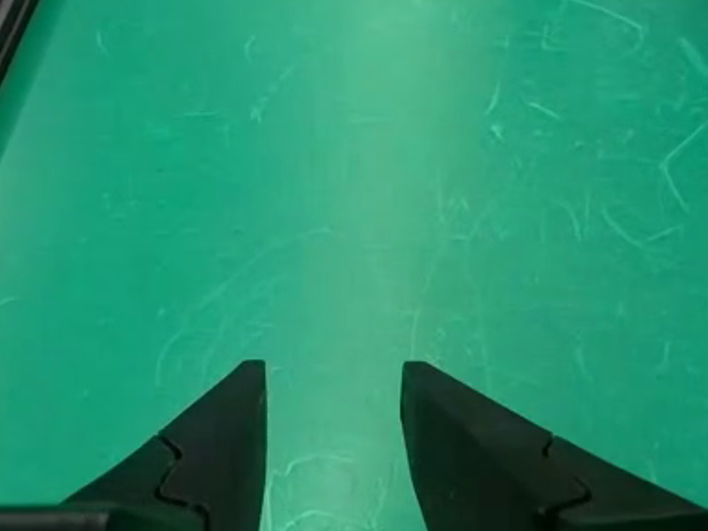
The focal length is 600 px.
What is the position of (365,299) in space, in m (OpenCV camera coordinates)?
(0.004, 0.015, 0.258)

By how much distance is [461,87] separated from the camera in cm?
30.7

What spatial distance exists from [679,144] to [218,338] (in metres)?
0.216

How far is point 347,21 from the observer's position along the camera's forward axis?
34.0 cm

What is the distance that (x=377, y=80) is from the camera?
0.317 meters

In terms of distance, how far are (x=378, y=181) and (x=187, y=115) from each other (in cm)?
11.8

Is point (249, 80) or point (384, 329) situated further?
point (249, 80)

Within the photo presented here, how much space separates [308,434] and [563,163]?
6.40 inches

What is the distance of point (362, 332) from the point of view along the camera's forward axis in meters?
0.252

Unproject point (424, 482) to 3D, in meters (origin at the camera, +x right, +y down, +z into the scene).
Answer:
(0.011, 0.034, 0.093)

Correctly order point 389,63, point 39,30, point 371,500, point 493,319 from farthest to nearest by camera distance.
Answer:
point 39,30 → point 389,63 → point 493,319 → point 371,500

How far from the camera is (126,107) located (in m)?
0.334

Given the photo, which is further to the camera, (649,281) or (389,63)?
(389,63)

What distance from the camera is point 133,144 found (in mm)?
320

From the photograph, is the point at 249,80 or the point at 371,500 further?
the point at 249,80

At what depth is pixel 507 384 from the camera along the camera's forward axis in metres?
0.234

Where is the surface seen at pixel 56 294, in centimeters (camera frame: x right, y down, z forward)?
(-14.8, 1.4, 28.1)

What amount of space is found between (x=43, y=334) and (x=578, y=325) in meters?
0.237

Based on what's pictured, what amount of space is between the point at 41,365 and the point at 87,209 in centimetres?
8.7

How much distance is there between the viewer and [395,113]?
30.5cm

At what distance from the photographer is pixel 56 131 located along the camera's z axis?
1.094 feet

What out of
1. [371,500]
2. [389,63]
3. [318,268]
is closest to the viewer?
[371,500]

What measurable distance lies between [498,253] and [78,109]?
0.252 meters
